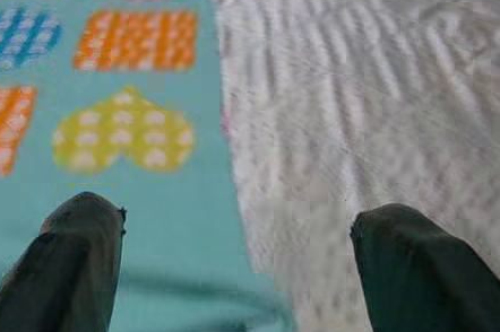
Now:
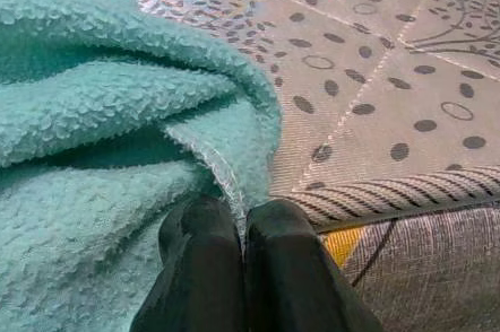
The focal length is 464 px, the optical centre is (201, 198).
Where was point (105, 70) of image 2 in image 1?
[218, 308]
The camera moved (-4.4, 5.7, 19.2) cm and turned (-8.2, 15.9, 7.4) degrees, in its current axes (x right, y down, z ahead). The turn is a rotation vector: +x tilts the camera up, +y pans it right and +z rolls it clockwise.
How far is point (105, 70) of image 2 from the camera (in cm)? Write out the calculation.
Same point in image 1: (218, 308)
Lens distortion: small
Corrected for the turn = (218, 308) rotated by (8.2, -15.9, -7.4) degrees = (98, 247)
Parallax in y = 247 − 70 = 177 px
Pixels from centre = 247 − 198 = 49 px
Depth = (focal length × move down − pixels from centre × move ahead) ÷ parallax = (464 × 5.7 − 49 × 19.2) ÷ 177 = (2644.8 − 940.8) ÷ 177 = 1704 ÷ 177 = 9.6 cm
